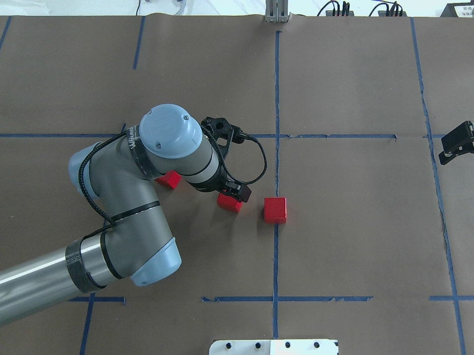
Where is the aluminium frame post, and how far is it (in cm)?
(276, 11), 99.0 cm
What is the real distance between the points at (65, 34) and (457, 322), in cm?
128.2
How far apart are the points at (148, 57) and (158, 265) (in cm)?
69.8
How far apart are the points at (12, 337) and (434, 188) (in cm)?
99.8
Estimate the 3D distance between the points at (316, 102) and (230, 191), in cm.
38.0
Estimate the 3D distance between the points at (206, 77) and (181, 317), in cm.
62.4
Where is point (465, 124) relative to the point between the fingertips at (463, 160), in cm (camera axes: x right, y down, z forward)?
-4.8, -5.1, -9.7
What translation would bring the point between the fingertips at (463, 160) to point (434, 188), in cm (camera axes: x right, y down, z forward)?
4.5, 5.6, 22.5
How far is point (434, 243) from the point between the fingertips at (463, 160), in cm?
25.3
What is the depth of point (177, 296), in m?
0.758
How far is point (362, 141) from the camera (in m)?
0.893
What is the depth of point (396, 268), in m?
0.783
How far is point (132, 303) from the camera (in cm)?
75.1
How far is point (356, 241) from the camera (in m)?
0.800
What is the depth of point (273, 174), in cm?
86.0
